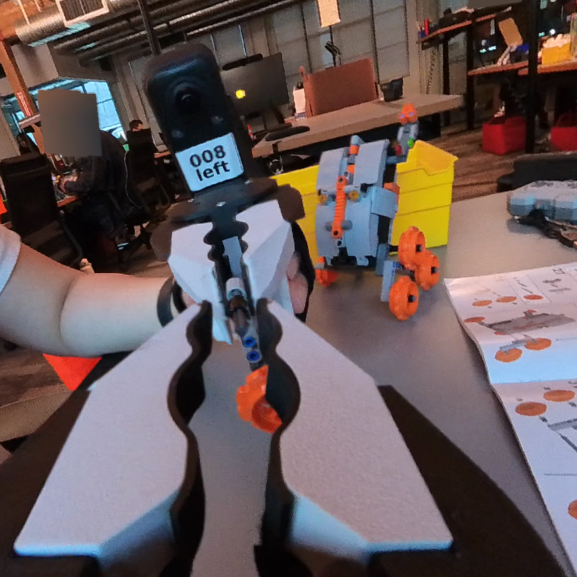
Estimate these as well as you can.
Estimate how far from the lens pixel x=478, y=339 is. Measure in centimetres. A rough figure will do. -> 33
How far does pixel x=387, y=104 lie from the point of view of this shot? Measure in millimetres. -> 2204
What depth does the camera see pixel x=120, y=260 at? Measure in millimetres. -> 3655
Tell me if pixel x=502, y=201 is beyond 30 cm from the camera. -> Yes
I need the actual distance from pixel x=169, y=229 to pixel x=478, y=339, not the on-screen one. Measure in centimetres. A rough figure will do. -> 24
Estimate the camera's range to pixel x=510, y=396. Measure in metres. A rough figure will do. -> 0.28
